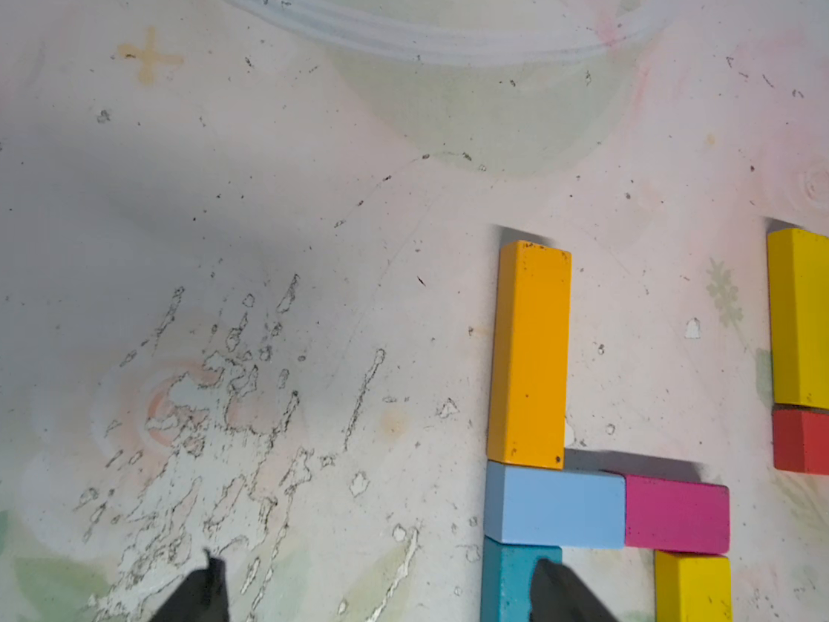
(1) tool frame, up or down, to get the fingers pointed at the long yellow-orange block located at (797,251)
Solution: Down.
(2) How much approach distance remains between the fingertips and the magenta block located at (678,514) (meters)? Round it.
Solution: Roughly 0.09 m.
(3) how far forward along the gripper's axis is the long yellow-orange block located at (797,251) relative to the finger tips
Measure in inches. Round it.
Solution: Roughly 7 in.
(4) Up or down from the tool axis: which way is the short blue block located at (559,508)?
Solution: Down.
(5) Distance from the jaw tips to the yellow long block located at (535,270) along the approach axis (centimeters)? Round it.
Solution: Roughly 13 cm.
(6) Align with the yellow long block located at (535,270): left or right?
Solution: Right.
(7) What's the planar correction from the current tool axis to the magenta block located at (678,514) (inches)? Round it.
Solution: Right by 5 in and down by 4 in.
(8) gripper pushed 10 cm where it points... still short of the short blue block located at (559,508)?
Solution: Nope.
